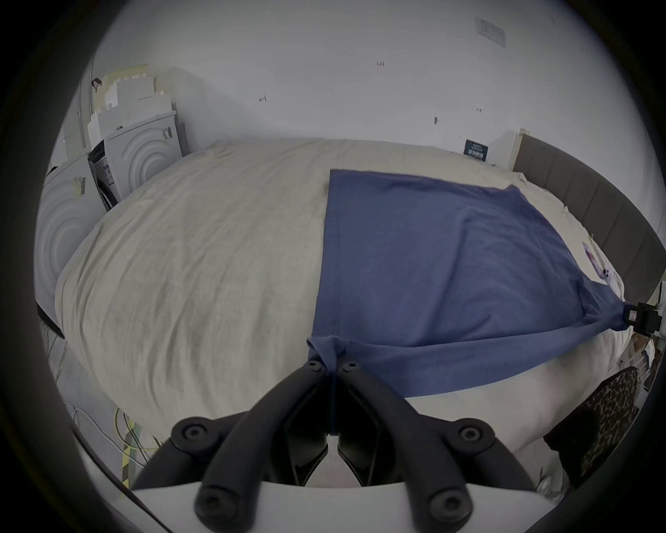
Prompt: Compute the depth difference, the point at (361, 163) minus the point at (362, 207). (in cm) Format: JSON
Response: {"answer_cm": 18.7}

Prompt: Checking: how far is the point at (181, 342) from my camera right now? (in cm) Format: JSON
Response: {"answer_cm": 14.5}

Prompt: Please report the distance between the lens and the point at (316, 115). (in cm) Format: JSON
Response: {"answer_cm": 86.7}

